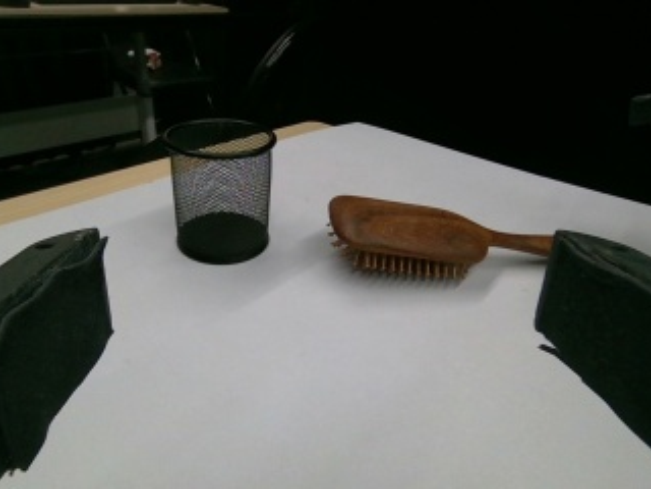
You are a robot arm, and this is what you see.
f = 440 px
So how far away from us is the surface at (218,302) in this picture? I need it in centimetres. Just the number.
32.5
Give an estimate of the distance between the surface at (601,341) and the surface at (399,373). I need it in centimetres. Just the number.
21.5
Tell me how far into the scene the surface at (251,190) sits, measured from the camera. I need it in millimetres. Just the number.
346
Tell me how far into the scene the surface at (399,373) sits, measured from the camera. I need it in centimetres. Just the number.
28.6
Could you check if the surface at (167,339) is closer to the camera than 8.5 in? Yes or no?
no
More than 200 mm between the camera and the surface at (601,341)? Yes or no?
no
